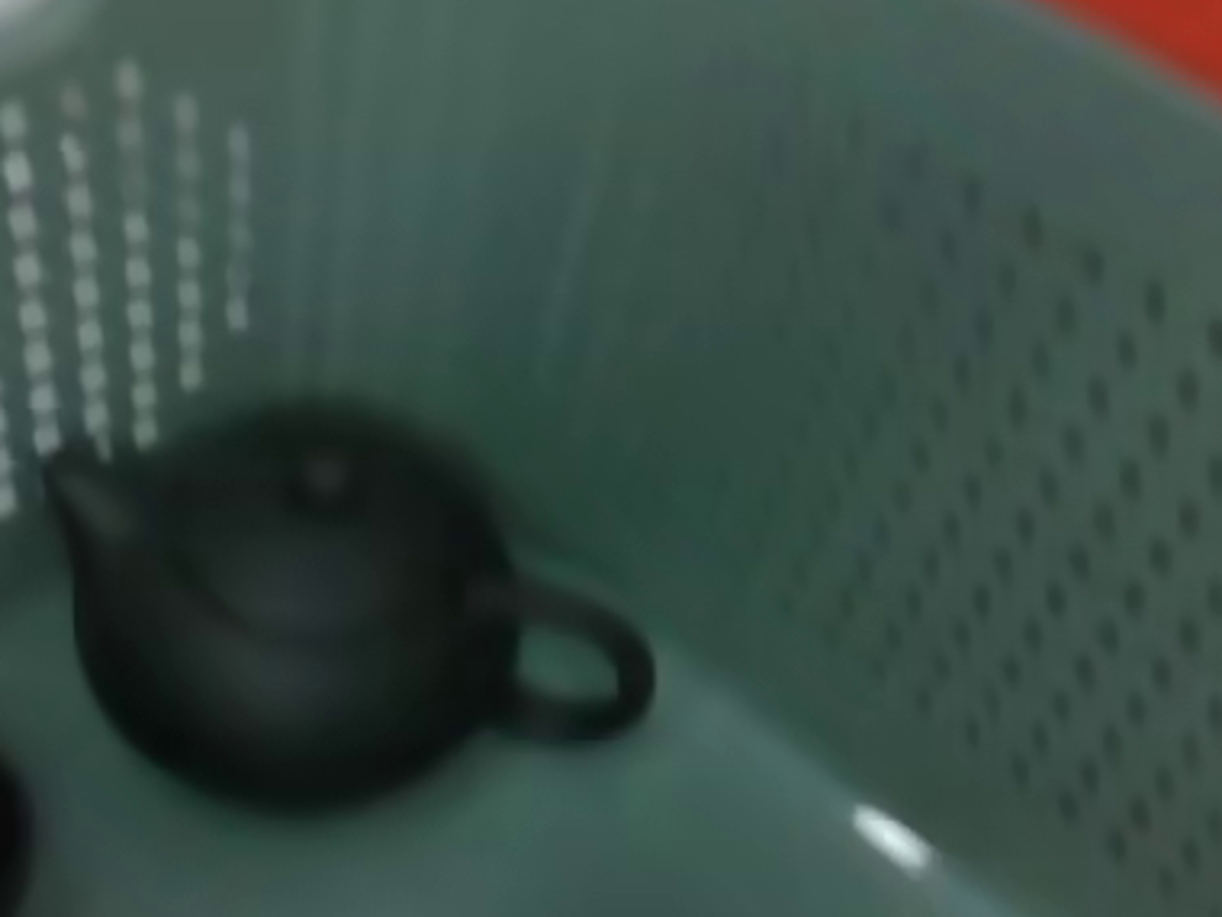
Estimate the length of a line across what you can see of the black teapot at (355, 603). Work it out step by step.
True size ≈ 7.4 cm
Edge pixels: (317, 406), (391, 785)
Size in the image = √((391 − 317)² + (785 − 406)²) = 386 px
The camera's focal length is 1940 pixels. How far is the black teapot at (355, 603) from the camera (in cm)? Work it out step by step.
Distance from the camera = focal length × true size / size in the image = 1940 × 7.4 / 386 = 37.2 cm
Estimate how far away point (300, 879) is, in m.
0.35
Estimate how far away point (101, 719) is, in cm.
36.4
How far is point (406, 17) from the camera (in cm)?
31.3
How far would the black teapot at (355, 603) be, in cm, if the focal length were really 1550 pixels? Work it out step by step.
Distance from the camera = focal length × true size / size in the image = 1550 × 7.4 / 386 = 29.7 cm
